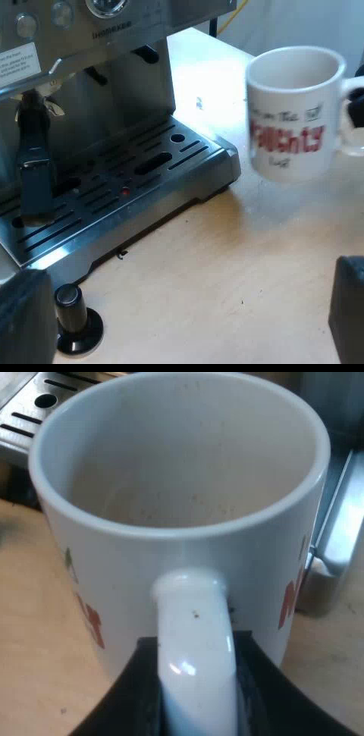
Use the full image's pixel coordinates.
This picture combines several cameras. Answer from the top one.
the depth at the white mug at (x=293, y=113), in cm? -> 37.0cm
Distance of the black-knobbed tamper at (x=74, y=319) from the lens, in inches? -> 16.0in
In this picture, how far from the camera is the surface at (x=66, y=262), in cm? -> 45.3cm
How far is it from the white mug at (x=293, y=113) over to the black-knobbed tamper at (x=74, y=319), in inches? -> 10.2in
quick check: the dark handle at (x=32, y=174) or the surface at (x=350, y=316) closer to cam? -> The surface at (x=350, y=316)
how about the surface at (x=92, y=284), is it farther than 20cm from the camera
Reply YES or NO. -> YES
